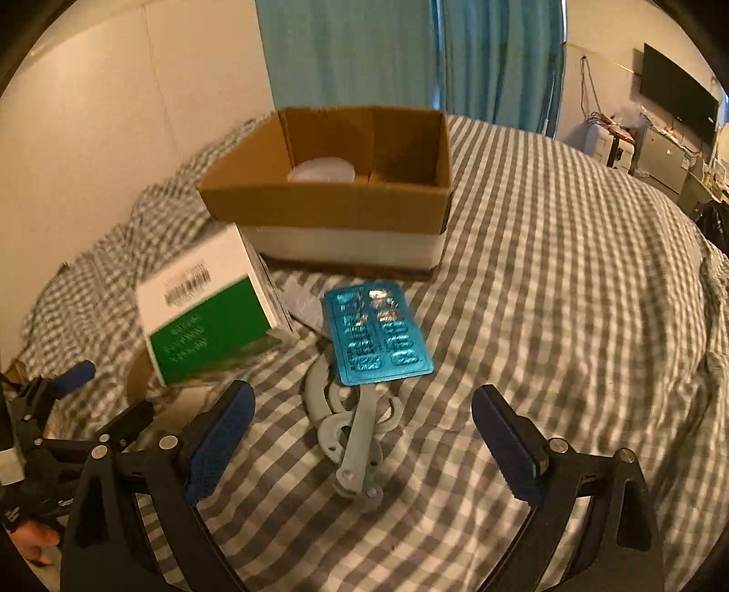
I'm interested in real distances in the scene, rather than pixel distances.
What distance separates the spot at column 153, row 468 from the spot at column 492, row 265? approx. 281 millimeters
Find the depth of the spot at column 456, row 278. approx. 245 millimeters
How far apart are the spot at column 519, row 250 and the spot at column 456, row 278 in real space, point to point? approx. 85 millimeters
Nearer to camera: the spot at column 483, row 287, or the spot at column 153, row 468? the spot at column 153, row 468
